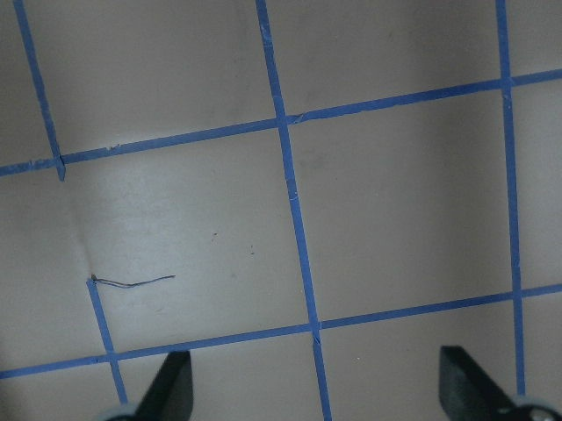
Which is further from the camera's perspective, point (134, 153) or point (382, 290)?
point (382, 290)

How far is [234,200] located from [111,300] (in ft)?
0.62

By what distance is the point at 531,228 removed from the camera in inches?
18.18

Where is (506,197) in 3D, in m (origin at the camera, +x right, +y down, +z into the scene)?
(0.247, -0.011, 0.454)

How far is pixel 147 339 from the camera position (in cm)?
48.7

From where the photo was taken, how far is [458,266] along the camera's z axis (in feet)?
1.54

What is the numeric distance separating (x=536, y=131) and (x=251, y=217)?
0.33 metres

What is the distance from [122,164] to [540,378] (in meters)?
0.56

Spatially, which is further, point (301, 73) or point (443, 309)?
point (443, 309)

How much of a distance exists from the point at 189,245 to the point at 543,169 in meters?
0.41

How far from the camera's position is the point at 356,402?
1.661 ft

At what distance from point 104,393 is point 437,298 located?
423mm

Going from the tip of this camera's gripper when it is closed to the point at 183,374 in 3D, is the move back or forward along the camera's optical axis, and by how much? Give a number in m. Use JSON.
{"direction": "back", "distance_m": 0.026}

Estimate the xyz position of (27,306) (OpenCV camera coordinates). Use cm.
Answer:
(-30.6, 11.7, 47.8)

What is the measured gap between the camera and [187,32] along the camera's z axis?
417 mm

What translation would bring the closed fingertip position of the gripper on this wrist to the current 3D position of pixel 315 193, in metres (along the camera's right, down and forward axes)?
(0.022, -0.076, 0.293)

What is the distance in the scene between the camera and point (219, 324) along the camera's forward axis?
1.587 feet

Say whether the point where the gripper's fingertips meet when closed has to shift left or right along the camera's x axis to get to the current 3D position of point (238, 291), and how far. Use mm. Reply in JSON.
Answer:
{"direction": "left", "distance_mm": 67}

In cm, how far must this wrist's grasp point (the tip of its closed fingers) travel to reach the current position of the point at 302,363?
36.0

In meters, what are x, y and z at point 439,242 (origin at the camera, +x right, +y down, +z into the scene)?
(0.175, 0.040, 0.465)

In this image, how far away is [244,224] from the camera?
1.506 feet

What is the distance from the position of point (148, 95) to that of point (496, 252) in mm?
426

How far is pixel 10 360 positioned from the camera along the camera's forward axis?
492mm

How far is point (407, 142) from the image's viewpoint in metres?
0.44

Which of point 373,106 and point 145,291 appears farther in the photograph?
point 145,291
